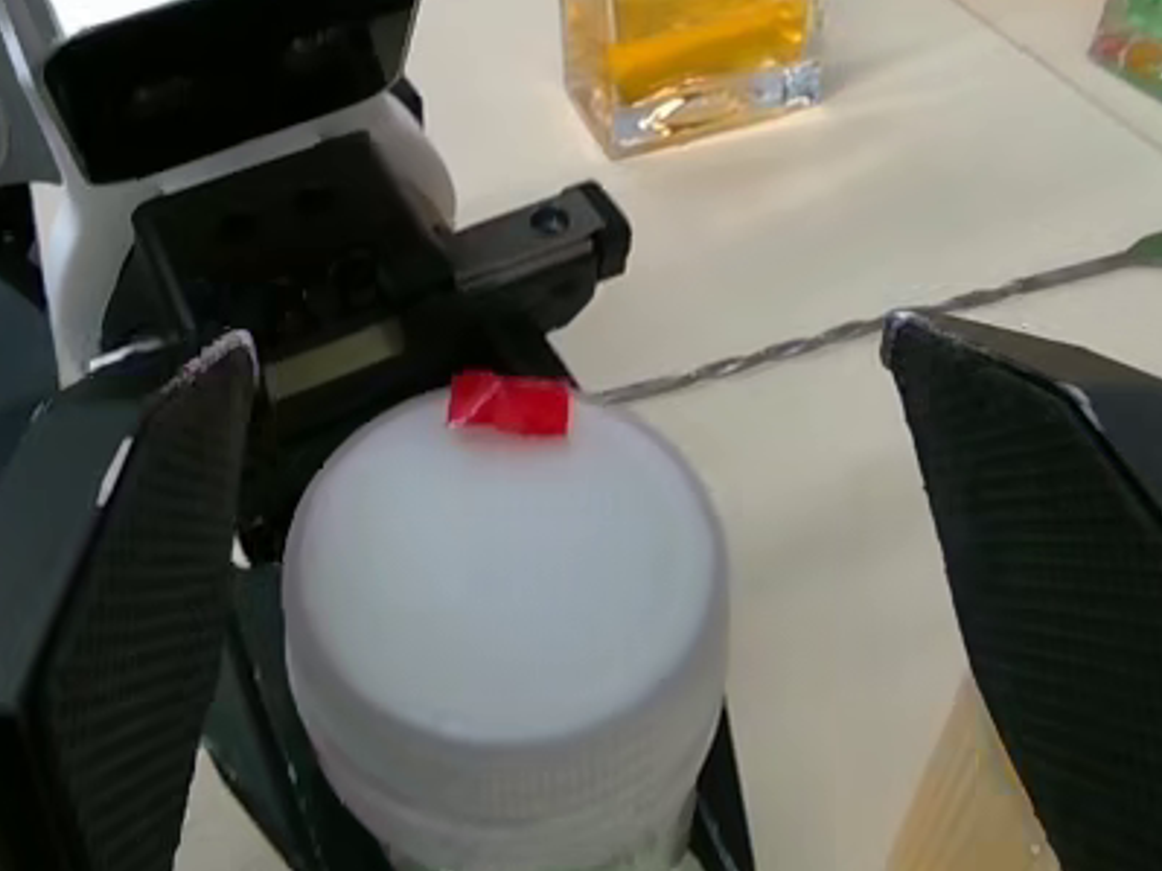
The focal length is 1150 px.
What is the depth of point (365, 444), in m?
0.111
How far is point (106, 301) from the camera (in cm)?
16.5
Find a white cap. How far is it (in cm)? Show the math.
Pixel: (505, 601)
Edge pixels: (289, 635), (726, 635)
Apparent size = 726 − 289 = 437 px
True size ≈ 3.9 cm
Distance = focal length × true size ÷ apparent size = 1150 × 3.9 ÷ 437 = 10.3 cm
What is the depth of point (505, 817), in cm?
9.7
